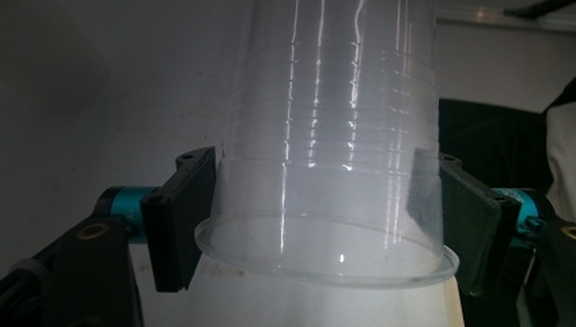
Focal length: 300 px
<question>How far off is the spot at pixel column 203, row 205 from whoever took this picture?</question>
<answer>Estimated at 9.5cm.</answer>
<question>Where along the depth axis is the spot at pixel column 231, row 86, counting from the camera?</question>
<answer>The depth is 27.4cm.</answer>
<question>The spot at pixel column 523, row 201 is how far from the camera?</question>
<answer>The camera is 8.4cm from the spot at pixel column 523, row 201.</answer>
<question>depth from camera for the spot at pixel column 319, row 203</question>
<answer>7.6cm or so.</answer>
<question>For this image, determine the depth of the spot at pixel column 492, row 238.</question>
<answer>Depth: 7.5cm.</answer>
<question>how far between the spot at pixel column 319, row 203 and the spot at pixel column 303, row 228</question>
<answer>Somewhere around 0.8cm.</answer>
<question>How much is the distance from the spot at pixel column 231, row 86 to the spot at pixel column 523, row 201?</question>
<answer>I'd say 23.9cm.</answer>
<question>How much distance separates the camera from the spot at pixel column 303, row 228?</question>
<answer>Estimated at 7.6cm.</answer>
